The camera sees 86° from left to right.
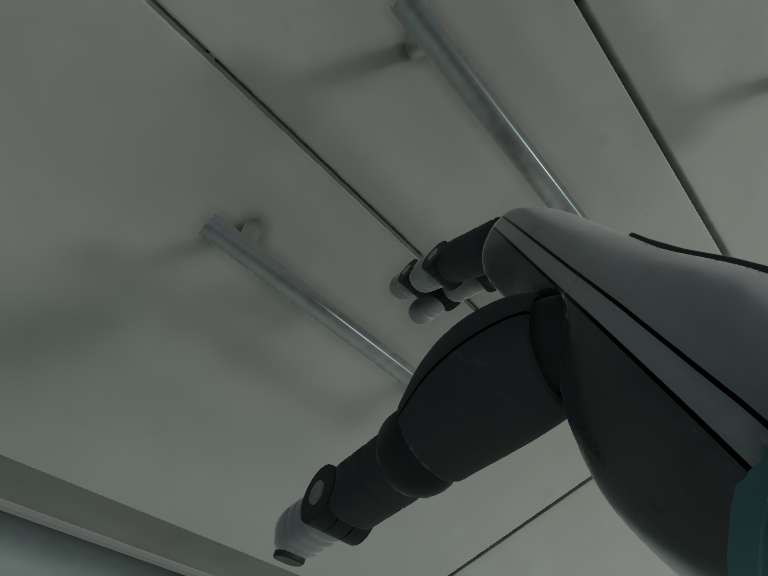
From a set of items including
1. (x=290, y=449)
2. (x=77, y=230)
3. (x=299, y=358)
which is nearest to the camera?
(x=77, y=230)

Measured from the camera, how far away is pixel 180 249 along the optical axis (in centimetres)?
22.9

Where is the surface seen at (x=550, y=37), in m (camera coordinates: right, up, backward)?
(0.084, 0.127, -0.207)

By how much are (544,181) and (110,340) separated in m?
0.261

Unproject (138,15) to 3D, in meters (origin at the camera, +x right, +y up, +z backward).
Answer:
(-0.109, 0.120, -0.181)

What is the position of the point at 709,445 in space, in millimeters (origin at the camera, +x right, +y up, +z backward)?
(39, -19, -49)

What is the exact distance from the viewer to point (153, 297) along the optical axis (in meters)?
0.240

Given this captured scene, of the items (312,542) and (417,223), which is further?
(417,223)

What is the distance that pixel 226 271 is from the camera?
239 mm

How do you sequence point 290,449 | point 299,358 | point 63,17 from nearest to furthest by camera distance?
point 63,17 → point 299,358 → point 290,449

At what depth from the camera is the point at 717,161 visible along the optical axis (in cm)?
25.0

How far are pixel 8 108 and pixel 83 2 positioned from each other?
0.200 ft

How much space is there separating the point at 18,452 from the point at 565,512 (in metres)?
0.444

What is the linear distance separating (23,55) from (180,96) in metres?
0.065

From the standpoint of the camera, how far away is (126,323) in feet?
0.802

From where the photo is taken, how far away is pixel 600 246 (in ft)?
0.278

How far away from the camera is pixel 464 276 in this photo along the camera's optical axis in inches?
6.31

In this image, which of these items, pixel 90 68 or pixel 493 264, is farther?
pixel 90 68

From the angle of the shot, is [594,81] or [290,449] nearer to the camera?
[594,81]

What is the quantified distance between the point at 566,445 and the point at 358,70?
32.6cm

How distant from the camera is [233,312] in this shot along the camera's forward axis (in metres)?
0.251

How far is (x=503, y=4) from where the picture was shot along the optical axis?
0.651 feet

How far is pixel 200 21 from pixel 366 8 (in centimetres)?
7.6
